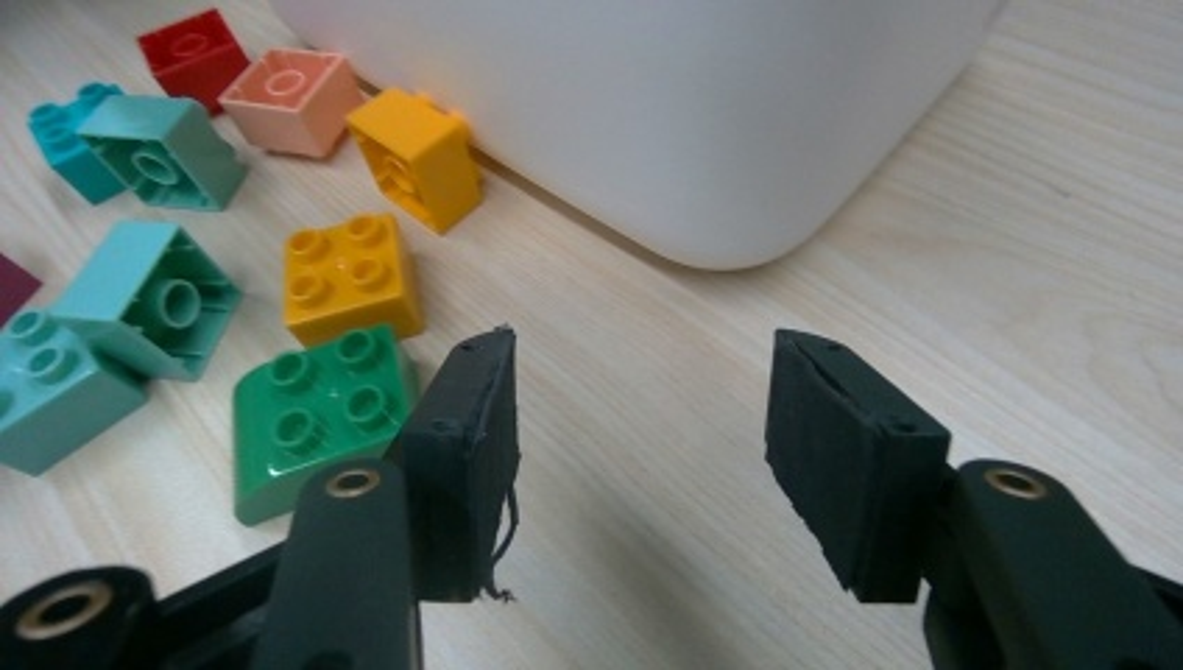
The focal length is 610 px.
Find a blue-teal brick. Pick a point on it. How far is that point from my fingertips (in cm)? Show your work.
Where the fingertips would meet: at (638, 369), depth: about 11.2 cm
Blue-teal brick: at (149, 300), depth: about 15.6 cm
Ahead = object depth - fingertip depth = 15.6 - 11.2 = 4.4 cm
Right of the fingertips: about -12.3 cm
Down from the fingertips: about -1.5 cm
Straight-line distance = sqrt(ahead^2 + right^2 + down^2) = sqrt(4.4^2 + (-12.3)^2 + (-1.5)^2) = 13.1 cm
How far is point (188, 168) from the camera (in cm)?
19.0
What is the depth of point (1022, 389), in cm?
14.9
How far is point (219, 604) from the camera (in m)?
0.060
